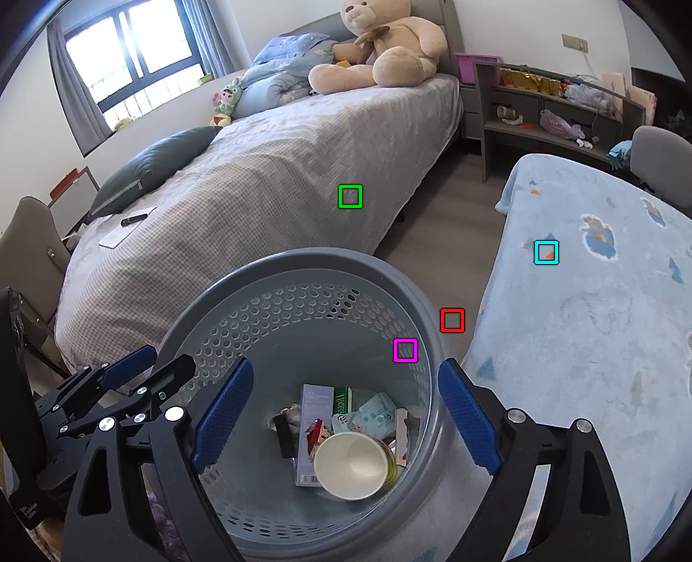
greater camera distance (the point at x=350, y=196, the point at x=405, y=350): The point at x=350, y=196
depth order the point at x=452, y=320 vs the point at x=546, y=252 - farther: The point at x=452, y=320
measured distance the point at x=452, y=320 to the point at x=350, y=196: 424 millimeters
